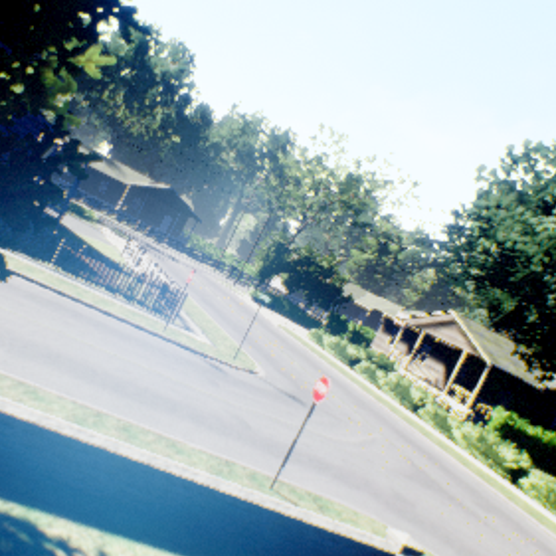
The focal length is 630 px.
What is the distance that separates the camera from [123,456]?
317 inches

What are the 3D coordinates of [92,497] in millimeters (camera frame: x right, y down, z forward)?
(-2426, 2828, 8005)

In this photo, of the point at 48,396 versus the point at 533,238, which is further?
the point at 533,238

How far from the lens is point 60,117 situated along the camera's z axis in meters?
6.44

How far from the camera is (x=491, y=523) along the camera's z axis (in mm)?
19376

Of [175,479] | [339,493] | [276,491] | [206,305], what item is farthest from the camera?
[206,305]

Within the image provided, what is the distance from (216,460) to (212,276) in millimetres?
51607

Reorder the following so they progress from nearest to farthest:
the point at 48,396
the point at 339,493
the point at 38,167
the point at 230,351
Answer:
the point at 38,167, the point at 48,396, the point at 339,493, the point at 230,351

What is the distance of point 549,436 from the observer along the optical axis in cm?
4258

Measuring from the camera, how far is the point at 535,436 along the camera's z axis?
41581mm

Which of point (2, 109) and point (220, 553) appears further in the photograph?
point (220, 553)

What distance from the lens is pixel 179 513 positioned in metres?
8.52

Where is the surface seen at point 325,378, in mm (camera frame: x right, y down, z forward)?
(794, 1865, 11895)

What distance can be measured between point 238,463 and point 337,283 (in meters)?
48.8

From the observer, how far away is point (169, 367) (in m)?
17.3

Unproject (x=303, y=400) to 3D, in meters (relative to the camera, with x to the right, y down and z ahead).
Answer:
(0.76, 4.34, 22.71)

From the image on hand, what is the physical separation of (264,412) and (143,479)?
9805 mm

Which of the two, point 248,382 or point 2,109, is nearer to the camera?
point 2,109

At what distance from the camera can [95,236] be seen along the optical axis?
42.2 m

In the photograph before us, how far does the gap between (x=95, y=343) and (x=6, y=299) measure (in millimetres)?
2470

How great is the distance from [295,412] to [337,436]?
142 cm

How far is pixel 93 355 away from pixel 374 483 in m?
7.83

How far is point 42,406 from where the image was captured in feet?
32.4
